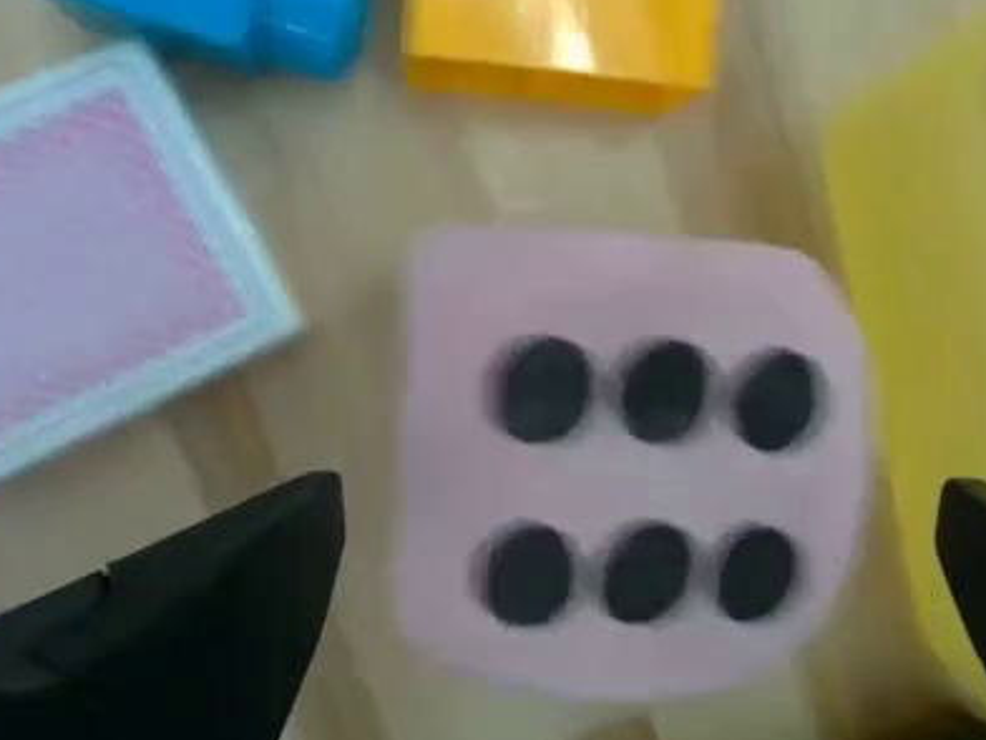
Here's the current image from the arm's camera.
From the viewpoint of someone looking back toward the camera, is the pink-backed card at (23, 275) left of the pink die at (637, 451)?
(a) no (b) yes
(a)
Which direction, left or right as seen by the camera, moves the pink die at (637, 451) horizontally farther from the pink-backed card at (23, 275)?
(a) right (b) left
(a)
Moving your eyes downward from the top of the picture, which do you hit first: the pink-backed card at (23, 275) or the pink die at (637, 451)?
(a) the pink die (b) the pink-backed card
(b)
